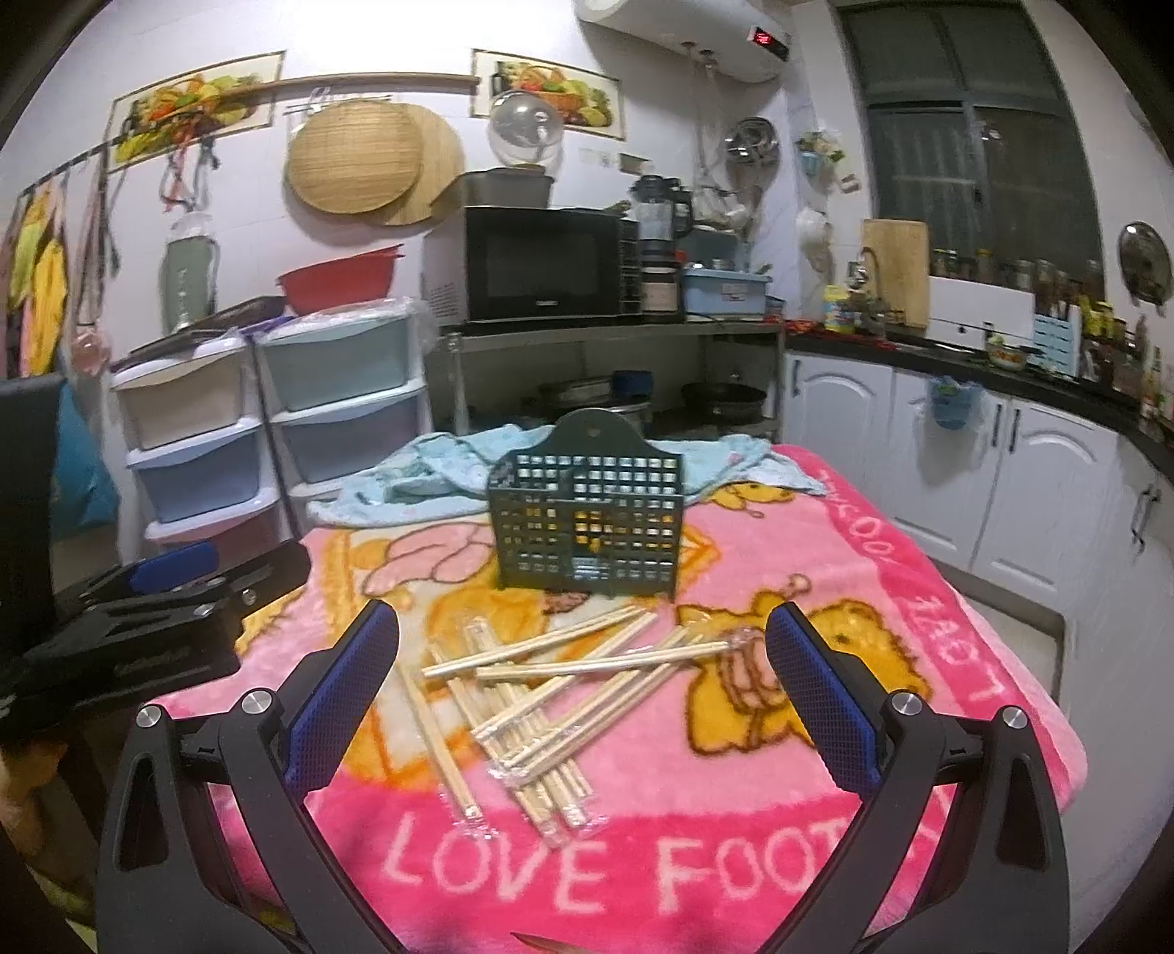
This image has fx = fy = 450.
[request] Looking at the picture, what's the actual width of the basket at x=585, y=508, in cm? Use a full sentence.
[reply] The basket at x=585, y=508 has a width of 17 centimetres.
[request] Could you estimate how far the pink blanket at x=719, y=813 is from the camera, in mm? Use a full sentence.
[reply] Measured from the camera, the pink blanket at x=719, y=813 is 202 millimetres away.
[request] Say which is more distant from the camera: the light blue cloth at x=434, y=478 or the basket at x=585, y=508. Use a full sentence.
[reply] Comparing how far the light blue cloth at x=434, y=478 and the basket at x=585, y=508 are from the camera, the farther is the light blue cloth.
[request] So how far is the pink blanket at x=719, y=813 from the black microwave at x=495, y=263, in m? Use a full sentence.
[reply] distance from the pink blanket at x=719, y=813 to the black microwave at x=495, y=263 is roughly 0.96 metres
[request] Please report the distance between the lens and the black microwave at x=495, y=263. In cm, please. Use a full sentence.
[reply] The distance from the camera to the black microwave at x=495, y=263 is 86 centimetres.
